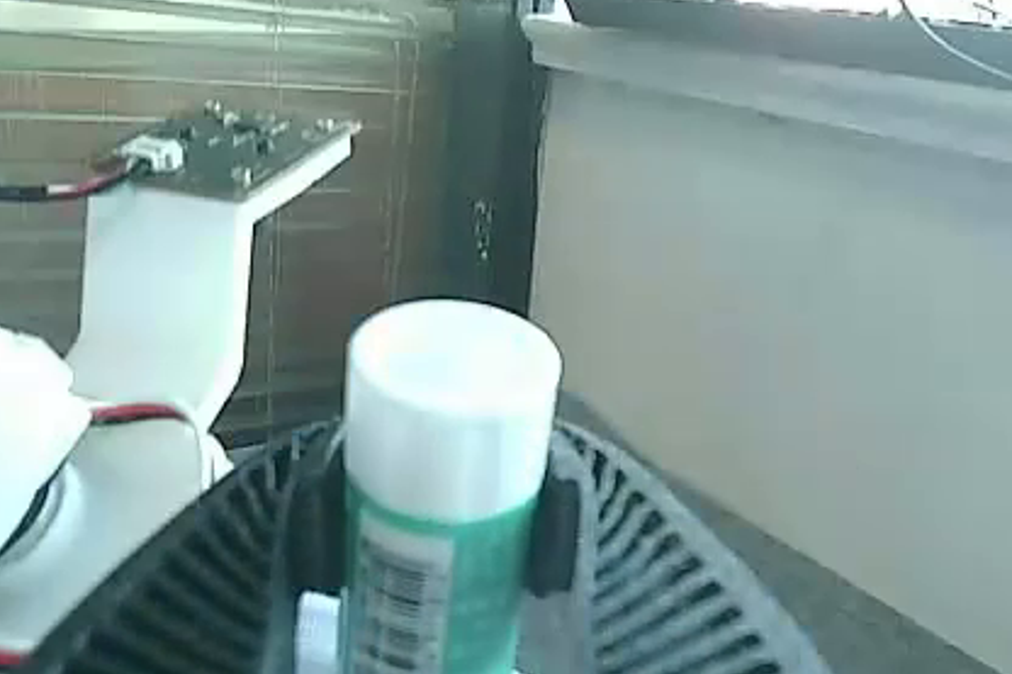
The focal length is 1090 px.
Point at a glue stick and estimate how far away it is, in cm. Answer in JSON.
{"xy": [453, 380], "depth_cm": 10.8}
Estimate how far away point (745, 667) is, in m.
0.088
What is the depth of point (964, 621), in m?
0.530
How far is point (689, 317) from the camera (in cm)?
66.5
